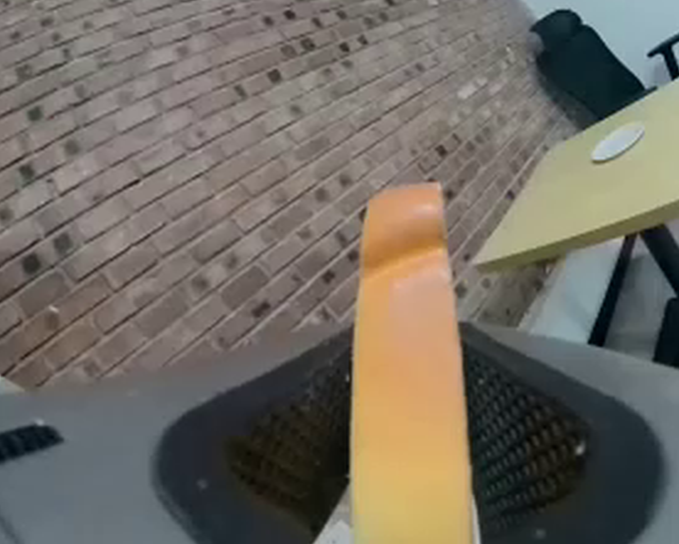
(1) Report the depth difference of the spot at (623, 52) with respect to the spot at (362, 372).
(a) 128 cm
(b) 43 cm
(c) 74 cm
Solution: (a) 128 cm
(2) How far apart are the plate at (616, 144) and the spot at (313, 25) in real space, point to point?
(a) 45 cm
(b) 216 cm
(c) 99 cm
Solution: (c) 99 cm
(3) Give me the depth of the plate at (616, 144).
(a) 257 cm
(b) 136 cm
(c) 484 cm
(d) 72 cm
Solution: (d) 72 cm
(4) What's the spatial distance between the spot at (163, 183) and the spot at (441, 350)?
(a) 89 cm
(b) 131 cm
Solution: (a) 89 cm
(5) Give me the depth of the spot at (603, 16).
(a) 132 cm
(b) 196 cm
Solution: (a) 132 cm
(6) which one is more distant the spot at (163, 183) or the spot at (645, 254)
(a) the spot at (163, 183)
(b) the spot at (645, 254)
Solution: (b) the spot at (645, 254)
